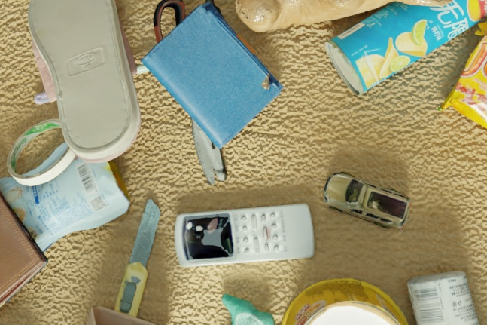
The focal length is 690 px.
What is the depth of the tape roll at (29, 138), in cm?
77.6
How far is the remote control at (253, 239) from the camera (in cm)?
74.2
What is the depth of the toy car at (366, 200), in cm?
72.8
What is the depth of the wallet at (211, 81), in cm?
75.9
